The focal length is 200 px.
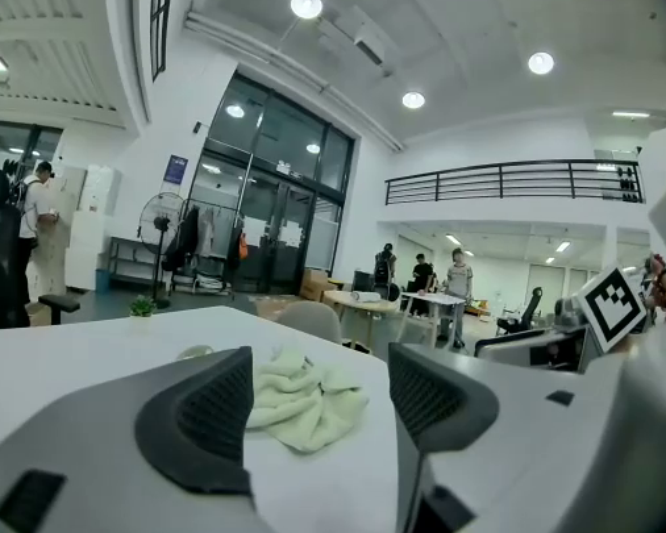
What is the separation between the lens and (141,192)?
205.8 cm

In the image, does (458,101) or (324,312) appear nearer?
(324,312)

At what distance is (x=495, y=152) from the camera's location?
3.232m

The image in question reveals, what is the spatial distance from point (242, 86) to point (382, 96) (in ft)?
10.743

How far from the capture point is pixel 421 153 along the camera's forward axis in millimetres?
4654

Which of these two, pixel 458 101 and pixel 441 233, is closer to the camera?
pixel 458 101

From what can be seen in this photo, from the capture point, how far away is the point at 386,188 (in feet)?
17.770

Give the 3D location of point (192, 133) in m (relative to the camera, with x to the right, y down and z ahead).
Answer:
(-2.258, -2.140, 2.362)

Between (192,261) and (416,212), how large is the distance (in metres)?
4.862

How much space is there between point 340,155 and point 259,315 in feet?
14.188

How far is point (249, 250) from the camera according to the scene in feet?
11.715

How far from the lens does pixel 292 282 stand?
14.082 feet

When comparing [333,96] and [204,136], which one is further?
[333,96]

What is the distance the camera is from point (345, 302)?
1362 millimetres

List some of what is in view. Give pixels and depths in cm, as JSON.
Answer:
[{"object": "towel", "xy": [308, 398], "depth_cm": 29.0}]

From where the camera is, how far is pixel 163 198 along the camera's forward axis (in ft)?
7.463

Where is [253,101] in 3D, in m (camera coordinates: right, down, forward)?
(-1.595, -3.355, 3.090)

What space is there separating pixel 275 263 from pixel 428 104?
17.265 feet
